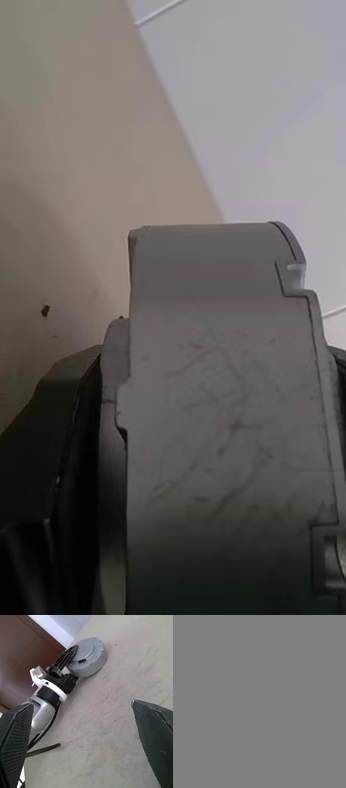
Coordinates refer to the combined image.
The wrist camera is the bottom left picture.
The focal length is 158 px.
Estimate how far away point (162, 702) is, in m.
0.177
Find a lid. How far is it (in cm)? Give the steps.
Position in the image: (88, 656)
Edges: (79, 677), (97, 638)
Span in the image = √((97 - 79)² + (677 - 638)²) = 43 px
Actual span ≈ 9.7 cm
Distance from the camera = focal length × actual span / span in the image = 158 × 9.7 / 43 = 35.6 cm
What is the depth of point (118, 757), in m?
0.182
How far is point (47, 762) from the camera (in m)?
0.310
